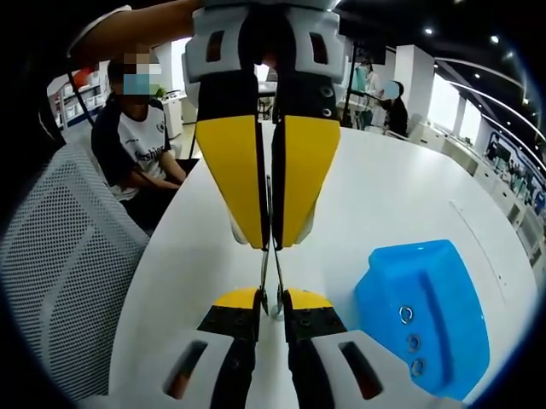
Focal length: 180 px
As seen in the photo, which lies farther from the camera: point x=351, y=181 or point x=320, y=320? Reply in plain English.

Looks like point x=351, y=181.

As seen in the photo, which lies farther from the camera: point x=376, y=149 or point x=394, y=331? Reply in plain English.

Looks like point x=376, y=149.

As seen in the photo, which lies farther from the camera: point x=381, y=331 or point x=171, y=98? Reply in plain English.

Looks like point x=171, y=98.

